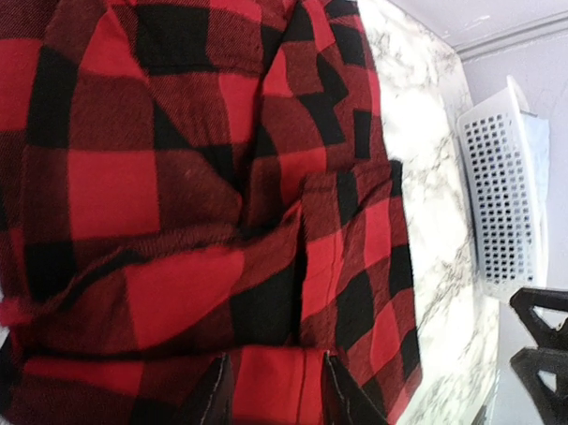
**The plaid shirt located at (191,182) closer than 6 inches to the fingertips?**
yep

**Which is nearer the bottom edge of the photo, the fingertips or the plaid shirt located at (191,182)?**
the fingertips

